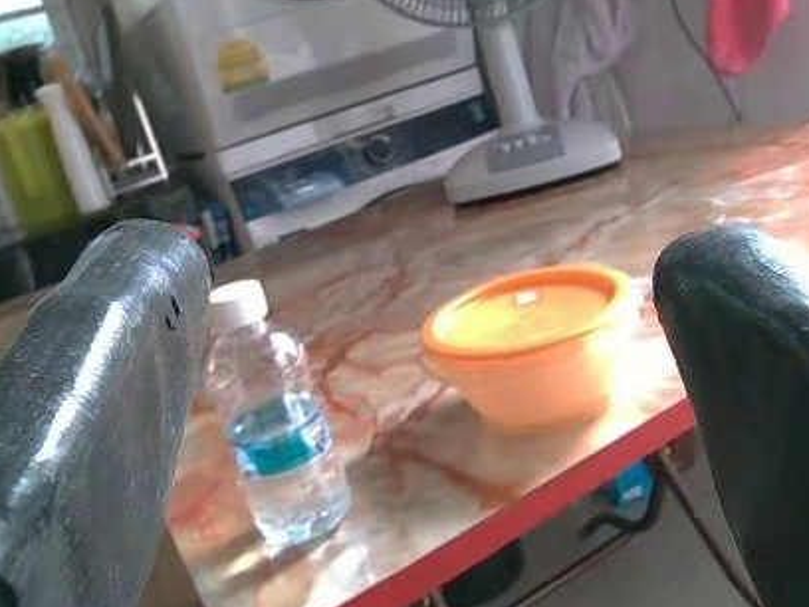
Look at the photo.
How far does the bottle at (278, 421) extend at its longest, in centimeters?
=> 14.4
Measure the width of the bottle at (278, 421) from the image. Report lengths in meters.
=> 0.052
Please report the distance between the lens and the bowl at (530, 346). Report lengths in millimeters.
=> 428
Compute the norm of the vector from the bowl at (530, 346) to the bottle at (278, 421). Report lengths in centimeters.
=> 13.9
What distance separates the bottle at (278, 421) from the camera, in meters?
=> 0.414
